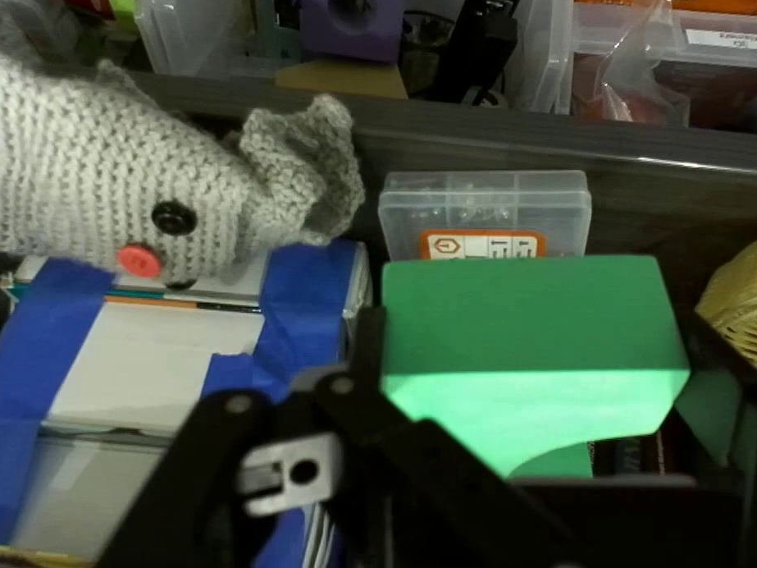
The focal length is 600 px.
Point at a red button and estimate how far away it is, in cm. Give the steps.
Position in the image: (141, 263)
Endpoints: (116, 256), (159, 265)
Apparent span = sqrt((159 - 116)^2 + (265 - 256)^2) = 44 px
Real span ≈ 1.9 cm
Distance = focal length * real span / apparent span = 600 * 1.9 / 44 = 25.9 cm
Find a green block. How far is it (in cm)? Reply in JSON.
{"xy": [535, 355], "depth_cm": 14.1}
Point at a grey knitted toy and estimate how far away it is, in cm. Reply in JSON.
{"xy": [86, 180], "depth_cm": 23.9}
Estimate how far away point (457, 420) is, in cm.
15.0
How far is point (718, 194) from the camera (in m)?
0.285
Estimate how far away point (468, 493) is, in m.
0.083
